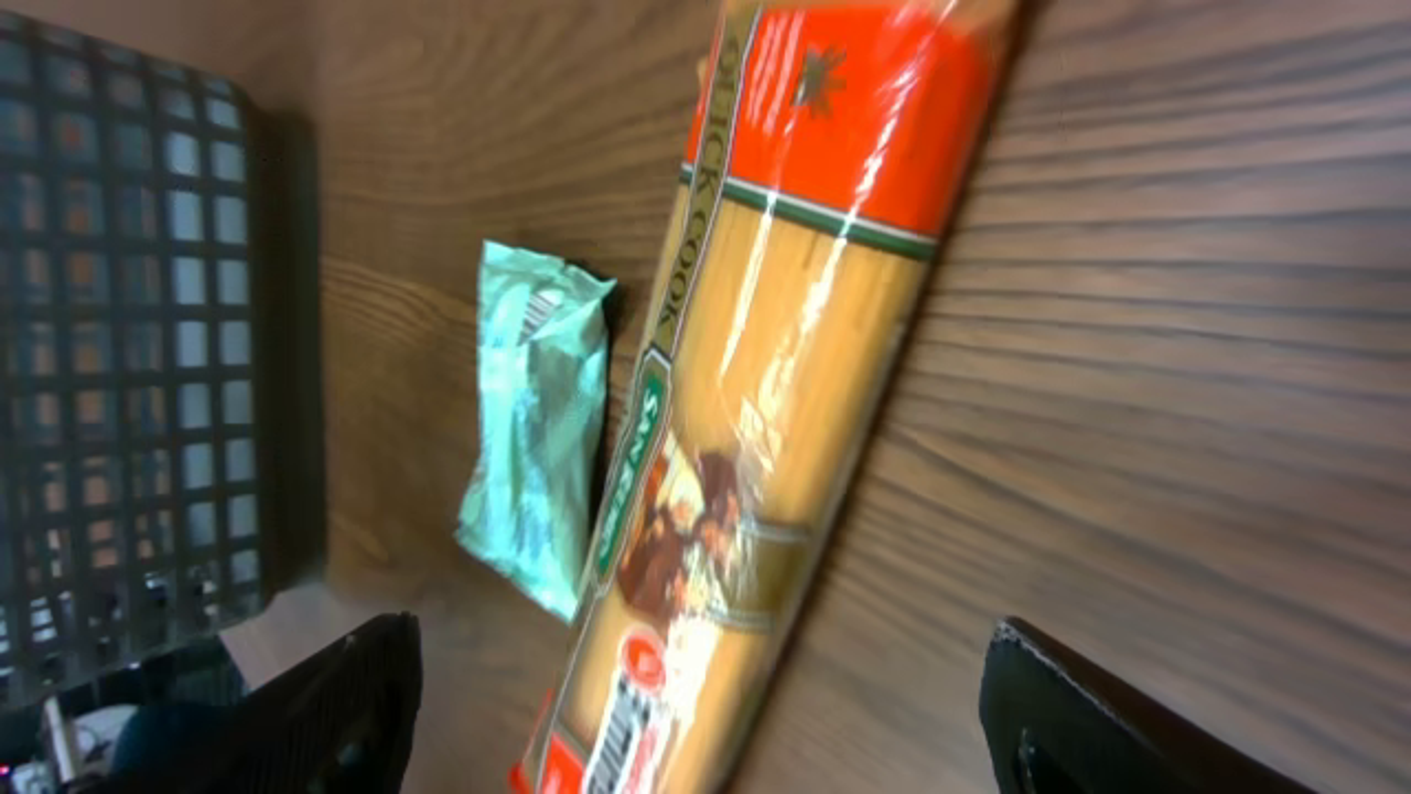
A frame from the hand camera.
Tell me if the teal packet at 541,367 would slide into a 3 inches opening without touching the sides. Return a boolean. true
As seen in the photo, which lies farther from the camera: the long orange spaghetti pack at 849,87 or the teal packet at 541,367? the teal packet
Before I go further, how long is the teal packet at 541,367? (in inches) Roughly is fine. 5 inches
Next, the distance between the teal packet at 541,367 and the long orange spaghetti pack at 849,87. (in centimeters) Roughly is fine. 14 centimeters
